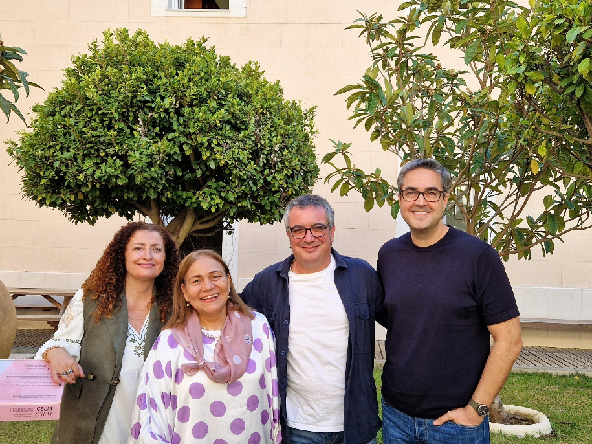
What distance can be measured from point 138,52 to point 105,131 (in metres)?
0.76

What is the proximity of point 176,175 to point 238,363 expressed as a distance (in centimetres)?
304

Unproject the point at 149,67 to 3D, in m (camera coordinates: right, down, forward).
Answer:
(-1.22, -1.29, 4.75)

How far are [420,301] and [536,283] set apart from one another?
6678 millimetres

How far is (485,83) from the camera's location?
4.42 meters

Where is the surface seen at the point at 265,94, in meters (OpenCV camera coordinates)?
(-0.27, -1.15, 5.11)

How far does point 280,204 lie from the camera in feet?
16.2

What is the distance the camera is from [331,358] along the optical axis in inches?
95.0

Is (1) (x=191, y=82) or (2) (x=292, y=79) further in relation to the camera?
(2) (x=292, y=79)

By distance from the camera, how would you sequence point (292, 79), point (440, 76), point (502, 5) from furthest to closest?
point (292, 79) → point (440, 76) → point (502, 5)

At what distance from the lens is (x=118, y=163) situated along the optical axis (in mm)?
4515

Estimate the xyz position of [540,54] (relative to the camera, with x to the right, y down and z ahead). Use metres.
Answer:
(1.40, -0.96, 3.14)

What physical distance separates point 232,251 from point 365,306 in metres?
6.23

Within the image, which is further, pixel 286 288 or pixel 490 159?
pixel 490 159

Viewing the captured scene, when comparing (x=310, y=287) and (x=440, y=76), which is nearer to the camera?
(x=310, y=287)

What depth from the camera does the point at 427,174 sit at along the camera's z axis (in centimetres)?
239

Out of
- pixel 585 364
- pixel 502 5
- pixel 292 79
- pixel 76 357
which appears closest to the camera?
pixel 76 357

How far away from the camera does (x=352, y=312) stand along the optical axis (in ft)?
7.98

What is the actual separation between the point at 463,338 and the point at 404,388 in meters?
0.33

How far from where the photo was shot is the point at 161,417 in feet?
7.20

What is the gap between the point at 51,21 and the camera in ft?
28.8

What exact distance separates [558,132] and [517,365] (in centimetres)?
439

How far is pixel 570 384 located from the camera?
20.3ft
